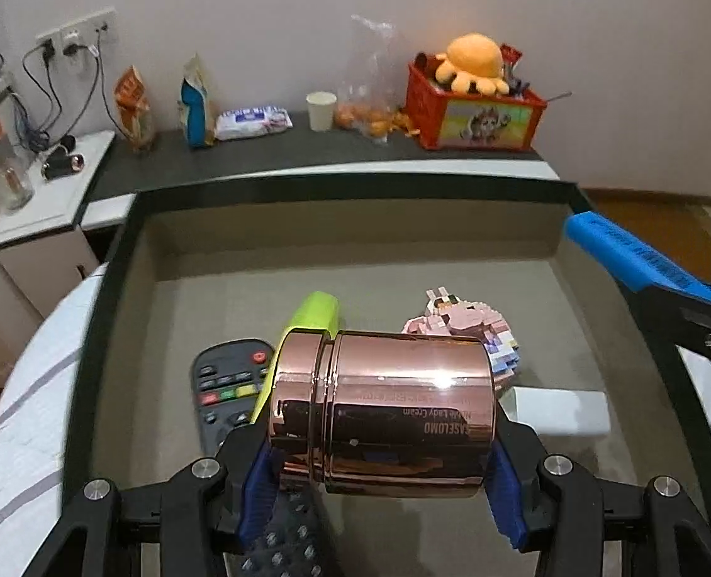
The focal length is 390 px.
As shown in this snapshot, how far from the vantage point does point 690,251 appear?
4.728 feet

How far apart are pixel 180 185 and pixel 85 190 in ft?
2.515

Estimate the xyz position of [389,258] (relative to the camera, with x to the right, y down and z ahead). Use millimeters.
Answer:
(21, -19, 243)

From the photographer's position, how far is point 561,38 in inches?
35.42

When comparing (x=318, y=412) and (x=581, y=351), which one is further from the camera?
(x=581, y=351)

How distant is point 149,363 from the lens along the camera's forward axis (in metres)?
0.190

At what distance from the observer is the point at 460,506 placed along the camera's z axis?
15.4cm

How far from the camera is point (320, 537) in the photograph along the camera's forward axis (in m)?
0.131

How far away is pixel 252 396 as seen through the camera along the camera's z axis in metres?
0.169

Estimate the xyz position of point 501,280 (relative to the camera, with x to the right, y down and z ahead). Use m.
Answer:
(0.095, -0.005, 0.240)

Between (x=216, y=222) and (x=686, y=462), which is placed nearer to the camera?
(x=686, y=462)

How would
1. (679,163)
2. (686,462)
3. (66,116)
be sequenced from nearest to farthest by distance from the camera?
1. (686,462)
2. (66,116)
3. (679,163)

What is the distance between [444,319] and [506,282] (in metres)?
0.074

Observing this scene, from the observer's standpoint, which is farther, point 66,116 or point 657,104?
point 657,104

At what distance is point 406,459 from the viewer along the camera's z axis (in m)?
0.081

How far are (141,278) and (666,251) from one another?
6.545 ft

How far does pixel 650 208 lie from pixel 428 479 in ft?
7.274

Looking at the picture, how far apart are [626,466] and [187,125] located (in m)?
0.981

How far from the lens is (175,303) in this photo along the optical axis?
0.705 feet

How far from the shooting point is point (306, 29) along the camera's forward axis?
0.812m

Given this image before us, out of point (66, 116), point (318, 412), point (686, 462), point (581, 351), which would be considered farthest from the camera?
point (66, 116)

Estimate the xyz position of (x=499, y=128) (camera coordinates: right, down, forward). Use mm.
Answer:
(368, -416, 893)

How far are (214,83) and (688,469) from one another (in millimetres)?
1115
